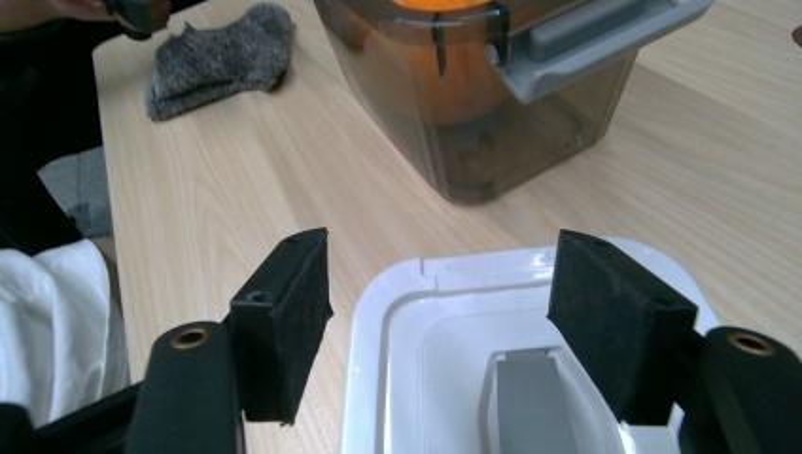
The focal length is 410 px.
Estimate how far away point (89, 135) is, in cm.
123.3
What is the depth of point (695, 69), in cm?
30.2
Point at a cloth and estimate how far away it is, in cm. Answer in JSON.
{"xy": [216, 63], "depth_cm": 37.8}
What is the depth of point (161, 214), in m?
0.306
